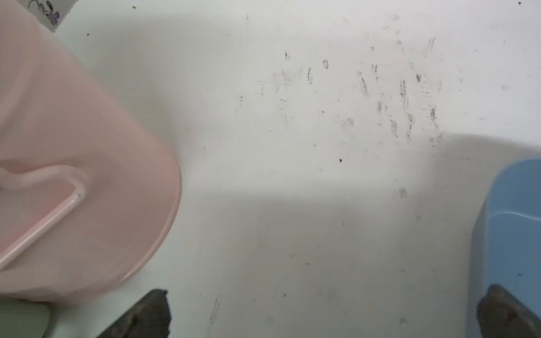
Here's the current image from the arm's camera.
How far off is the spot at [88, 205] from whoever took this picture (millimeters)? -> The depth is 135 millimeters.
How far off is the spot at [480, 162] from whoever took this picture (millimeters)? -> The depth is 160 millimeters.
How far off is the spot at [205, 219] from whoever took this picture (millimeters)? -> The depth is 185 millimeters.
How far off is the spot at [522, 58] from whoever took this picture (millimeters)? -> The depth is 179 millimeters.
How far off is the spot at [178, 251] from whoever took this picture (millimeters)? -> The depth is 181 millimeters.
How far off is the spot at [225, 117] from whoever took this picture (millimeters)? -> The depth is 211 millimeters.
